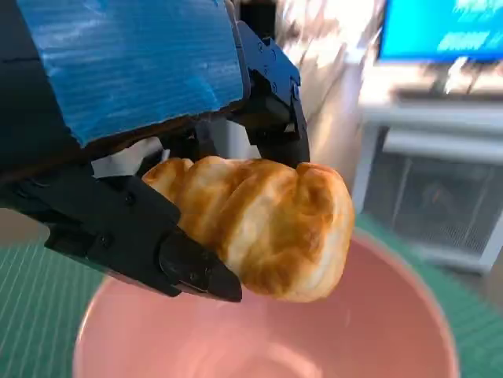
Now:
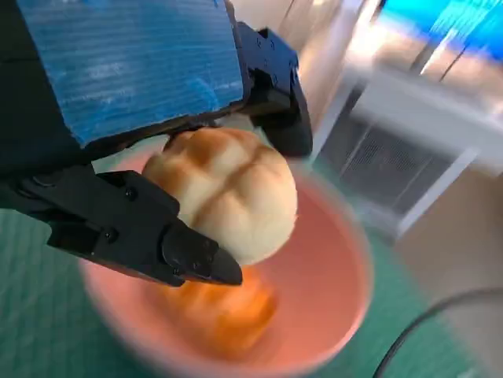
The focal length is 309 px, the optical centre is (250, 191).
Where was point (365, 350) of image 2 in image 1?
out of view
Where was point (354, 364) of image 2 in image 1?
out of view
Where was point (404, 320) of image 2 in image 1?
out of view
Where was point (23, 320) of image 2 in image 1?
out of view
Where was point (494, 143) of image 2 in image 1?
out of view
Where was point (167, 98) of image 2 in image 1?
on the gripper
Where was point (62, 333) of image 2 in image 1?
out of view
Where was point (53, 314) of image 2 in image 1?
out of view
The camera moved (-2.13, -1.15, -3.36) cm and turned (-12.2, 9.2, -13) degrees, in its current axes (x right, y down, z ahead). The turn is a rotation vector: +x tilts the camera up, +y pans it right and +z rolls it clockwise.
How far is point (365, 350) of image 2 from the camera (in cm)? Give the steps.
In image 1: out of view, so can't triangulate
Estimated depth: about 27.8 cm
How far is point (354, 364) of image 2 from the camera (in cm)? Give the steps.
In image 1: out of view, so can't triangulate
Estimated depth: about 26.6 cm
